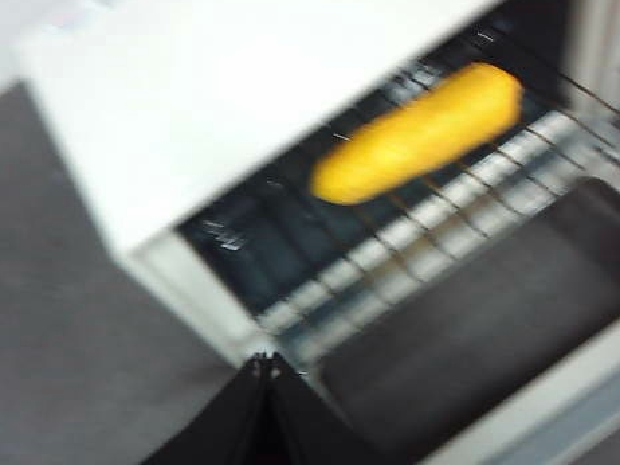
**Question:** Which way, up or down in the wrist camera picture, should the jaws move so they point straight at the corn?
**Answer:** It has to go up to point at the corn.

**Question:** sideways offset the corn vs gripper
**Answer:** That's 0.080 m right.

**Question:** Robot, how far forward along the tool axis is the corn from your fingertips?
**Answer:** That'd be 0.222 m.

